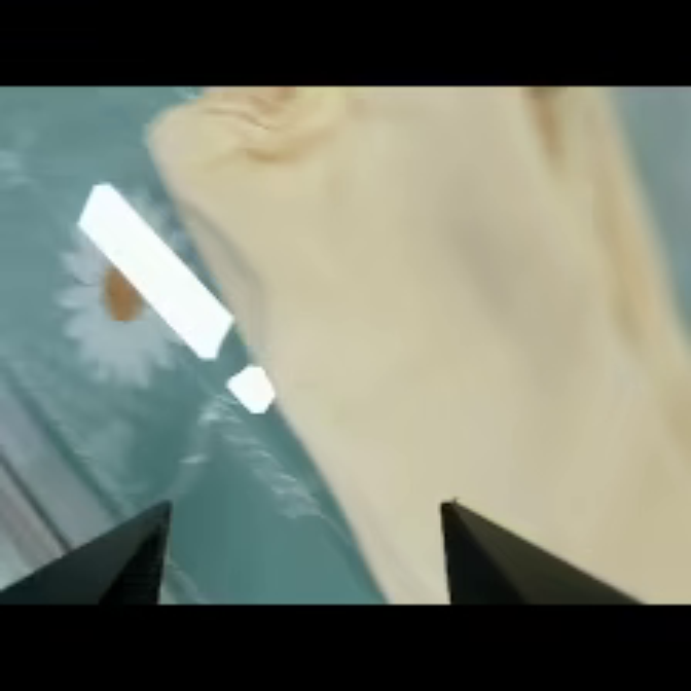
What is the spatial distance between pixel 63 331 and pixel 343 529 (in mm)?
237

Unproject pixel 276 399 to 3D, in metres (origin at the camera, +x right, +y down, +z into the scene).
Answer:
(-0.013, 0.009, 0.396)

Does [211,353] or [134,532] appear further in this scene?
[211,353]

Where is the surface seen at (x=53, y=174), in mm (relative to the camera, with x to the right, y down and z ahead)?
(-156, -133, 448)

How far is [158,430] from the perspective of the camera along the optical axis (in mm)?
448

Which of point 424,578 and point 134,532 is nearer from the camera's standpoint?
point 134,532

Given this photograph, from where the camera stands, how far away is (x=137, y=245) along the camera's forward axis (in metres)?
0.422

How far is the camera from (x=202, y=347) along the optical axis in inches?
16.28

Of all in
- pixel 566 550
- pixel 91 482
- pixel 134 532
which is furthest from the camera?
pixel 91 482

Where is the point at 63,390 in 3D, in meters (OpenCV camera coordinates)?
(-0.168, 0.004, 0.502)

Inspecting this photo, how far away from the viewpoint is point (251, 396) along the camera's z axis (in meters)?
0.403

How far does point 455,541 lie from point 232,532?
0.268 meters

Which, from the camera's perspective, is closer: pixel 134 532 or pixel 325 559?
pixel 134 532

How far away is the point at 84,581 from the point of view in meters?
0.141

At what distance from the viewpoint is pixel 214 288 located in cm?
39.9

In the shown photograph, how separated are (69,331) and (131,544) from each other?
34.8 centimetres

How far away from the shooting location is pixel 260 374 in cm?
39.7

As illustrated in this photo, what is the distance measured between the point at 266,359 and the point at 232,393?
1.27 inches

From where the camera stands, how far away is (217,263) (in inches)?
15.47

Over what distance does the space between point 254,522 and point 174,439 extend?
0.241ft

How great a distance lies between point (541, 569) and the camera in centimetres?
14.8

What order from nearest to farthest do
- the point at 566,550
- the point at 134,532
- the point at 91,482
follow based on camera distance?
1. the point at 134,532
2. the point at 566,550
3. the point at 91,482

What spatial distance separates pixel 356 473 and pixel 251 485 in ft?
0.223
